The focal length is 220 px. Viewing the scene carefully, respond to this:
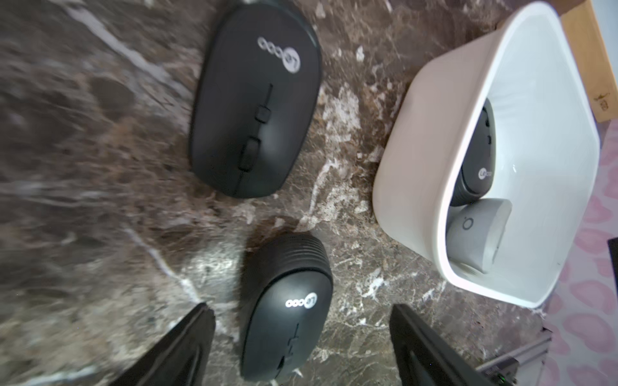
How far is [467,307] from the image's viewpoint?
0.29m

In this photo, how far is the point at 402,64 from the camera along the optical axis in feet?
0.56

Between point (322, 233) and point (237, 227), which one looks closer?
point (237, 227)

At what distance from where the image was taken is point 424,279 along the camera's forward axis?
0.23 meters

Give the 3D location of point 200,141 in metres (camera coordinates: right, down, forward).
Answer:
(-0.047, -0.022, 0.100)

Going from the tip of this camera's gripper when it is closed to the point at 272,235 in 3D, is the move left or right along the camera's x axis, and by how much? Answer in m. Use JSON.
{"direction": "left", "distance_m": 0.020}

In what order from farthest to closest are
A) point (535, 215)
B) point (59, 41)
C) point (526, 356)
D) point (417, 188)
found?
1. point (526, 356)
2. point (535, 215)
3. point (417, 188)
4. point (59, 41)

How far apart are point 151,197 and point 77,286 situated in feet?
0.17

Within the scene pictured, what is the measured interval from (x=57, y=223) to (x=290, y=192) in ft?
0.38

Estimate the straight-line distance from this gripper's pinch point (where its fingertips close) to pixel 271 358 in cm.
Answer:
5.9

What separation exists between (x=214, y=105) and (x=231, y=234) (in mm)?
71

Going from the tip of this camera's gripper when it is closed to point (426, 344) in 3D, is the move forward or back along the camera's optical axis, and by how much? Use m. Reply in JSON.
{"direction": "back", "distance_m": 0.023}

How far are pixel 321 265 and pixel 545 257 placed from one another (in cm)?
25.4

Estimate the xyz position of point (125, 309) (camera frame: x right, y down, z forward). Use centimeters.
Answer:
(-9.4, 5.9, 11.5)

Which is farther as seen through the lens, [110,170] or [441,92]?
[441,92]

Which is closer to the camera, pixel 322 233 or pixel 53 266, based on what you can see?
pixel 53 266

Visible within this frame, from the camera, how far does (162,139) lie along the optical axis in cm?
10.9

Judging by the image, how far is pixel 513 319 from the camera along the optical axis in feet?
1.25

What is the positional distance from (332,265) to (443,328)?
21.2cm

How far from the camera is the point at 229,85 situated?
0.309 feet

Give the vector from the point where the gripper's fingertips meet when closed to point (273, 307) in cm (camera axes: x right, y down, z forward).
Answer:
(-1.6, 1.0, 2.6)

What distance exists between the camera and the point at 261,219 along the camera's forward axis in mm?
140

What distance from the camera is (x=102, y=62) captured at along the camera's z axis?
0.10 meters

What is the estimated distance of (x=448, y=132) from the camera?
0.399 feet

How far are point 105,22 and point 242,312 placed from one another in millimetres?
151

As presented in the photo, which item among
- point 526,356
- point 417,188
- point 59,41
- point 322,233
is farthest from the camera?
point 526,356

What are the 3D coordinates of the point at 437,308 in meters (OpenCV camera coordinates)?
(0.163, 0.131, 0.258)
